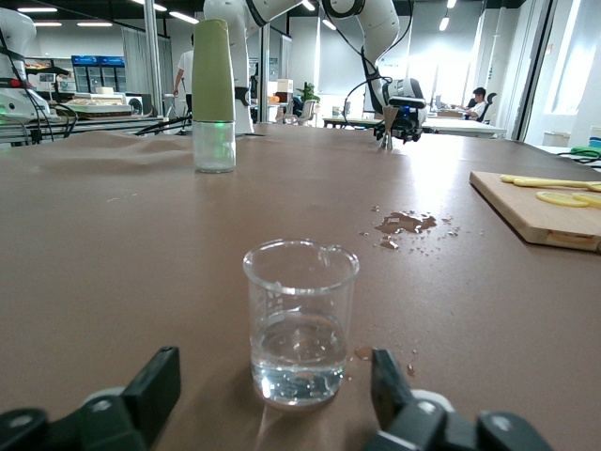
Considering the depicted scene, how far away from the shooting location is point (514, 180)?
1.815ft

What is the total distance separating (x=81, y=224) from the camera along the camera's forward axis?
349 mm

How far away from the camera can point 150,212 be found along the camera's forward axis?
0.394m

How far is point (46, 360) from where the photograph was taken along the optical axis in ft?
0.565

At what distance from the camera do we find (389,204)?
18.61 inches

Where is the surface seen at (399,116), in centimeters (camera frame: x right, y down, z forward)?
(25.7, -29.7, 96.7)

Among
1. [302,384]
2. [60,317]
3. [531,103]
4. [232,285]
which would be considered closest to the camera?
[302,384]

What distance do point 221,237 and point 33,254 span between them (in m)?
0.147

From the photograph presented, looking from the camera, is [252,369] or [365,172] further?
[365,172]

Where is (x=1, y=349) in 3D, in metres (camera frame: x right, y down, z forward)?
(-0.149, 0.061, 0.178)

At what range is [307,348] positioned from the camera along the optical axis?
6.35 inches

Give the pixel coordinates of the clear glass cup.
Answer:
(300, 319)

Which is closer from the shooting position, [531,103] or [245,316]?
[245,316]

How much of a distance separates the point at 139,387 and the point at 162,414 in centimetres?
2.1

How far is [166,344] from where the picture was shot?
0.189 meters

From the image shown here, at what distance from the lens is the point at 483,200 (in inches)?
20.44

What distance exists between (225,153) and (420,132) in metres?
0.606

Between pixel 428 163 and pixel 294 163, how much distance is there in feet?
1.051
